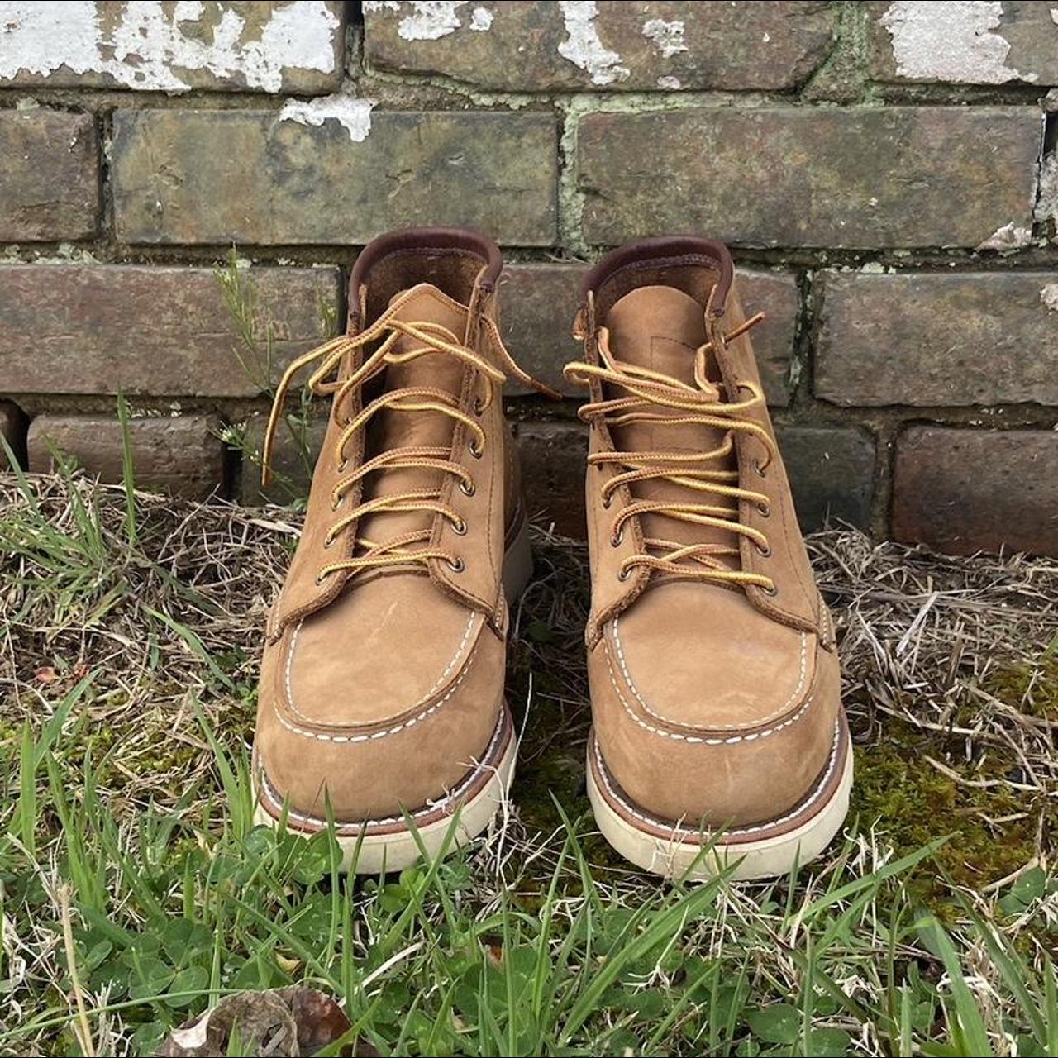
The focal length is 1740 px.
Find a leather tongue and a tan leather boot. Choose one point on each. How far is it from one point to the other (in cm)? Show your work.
Leather tongue: pixel (669, 354), depth ≈ 74.4 cm
Tan leather boot: pixel (402, 569), depth ≈ 69.9 cm
Difference across the image ≈ 14.3 cm
Depth difference = 74.4 - 69.9 = 4.5 cm
Distance = sqrt(difference across the image^2 + depth difference^2) = sqrt(14.3^2 + 4.5^2) = 15.0 cm
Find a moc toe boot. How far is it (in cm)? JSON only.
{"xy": [698, 586], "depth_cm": 69.5}
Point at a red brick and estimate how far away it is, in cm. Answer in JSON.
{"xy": [808, 176], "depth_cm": 81.7}
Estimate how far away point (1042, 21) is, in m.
0.787
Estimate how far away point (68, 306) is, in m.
0.858
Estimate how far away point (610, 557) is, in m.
0.714
